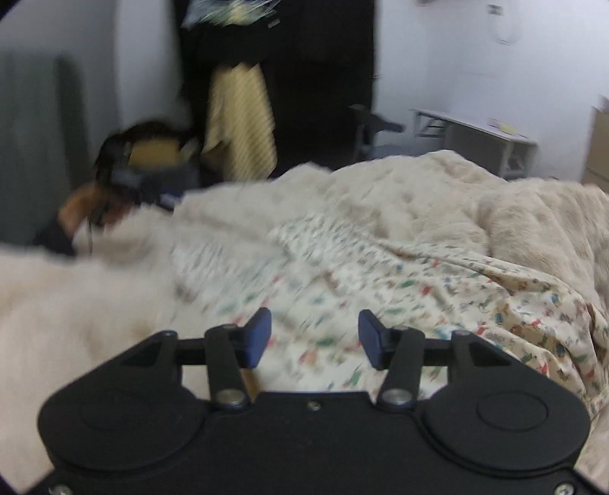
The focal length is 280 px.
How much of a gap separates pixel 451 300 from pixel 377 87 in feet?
7.753

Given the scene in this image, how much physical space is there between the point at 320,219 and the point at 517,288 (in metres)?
0.517

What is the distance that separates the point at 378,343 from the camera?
97mm

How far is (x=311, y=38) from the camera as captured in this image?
162.7cm

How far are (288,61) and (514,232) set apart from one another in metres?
1.884

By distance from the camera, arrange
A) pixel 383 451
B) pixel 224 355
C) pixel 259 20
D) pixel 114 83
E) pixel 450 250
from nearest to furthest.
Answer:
1. pixel 383 451
2. pixel 224 355
3. pixel 450 250
4. pixel 259 20
5. pixel 114 83

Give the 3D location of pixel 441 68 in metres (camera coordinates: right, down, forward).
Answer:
(1.128, -1.663, 1.958)

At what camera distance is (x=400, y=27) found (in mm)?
1869

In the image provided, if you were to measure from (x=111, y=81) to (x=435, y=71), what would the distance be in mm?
2665

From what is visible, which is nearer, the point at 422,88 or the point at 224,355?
the point at 224,355

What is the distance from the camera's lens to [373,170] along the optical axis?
42.52 inches

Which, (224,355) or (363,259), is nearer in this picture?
(224,355)

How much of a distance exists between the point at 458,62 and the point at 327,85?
1195mm

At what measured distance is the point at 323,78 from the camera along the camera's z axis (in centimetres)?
179.8

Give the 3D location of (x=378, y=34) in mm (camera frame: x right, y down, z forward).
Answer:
(533, -1873, 1847)

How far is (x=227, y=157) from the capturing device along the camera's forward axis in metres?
1.391

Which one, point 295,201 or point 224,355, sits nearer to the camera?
point 224,355

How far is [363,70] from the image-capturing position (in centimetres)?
190.0

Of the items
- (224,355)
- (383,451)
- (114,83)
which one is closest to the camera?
(383,451)

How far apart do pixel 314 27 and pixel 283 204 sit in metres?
1.703

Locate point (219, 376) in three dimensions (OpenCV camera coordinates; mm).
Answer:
(-25, 31, 64)

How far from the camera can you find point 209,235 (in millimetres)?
653

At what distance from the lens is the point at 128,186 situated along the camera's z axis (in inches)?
14.16
